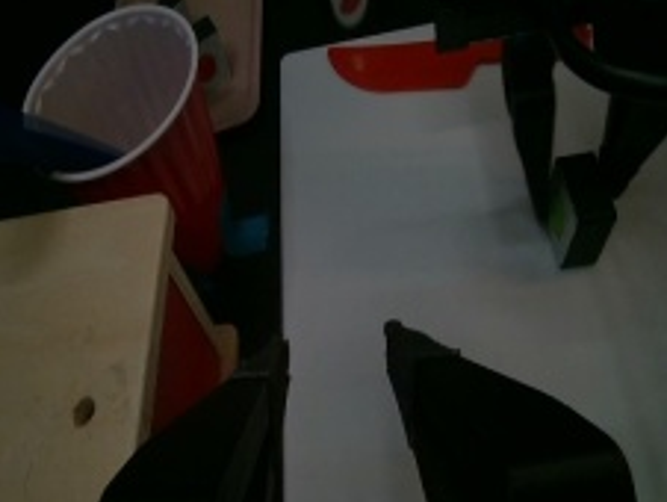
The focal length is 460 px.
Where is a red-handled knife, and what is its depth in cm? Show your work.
Location: (417, 66)
Edges: (335, 69), (491, 63)
Span in the image = √((491 - 335)² + (69 - 63)²) = 156 px
Real span ≈ 12.0 cm
Distance from the camera = focal length · real span / span in the image = 460 · 12.0 / 156 = 35.4 cm
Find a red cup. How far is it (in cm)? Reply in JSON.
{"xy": [128, 81], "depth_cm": 27.9}
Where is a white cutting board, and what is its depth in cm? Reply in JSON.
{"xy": [411, 211], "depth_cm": 30.9}
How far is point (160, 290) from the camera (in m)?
0.183
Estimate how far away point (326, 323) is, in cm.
28.7
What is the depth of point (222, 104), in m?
0.374
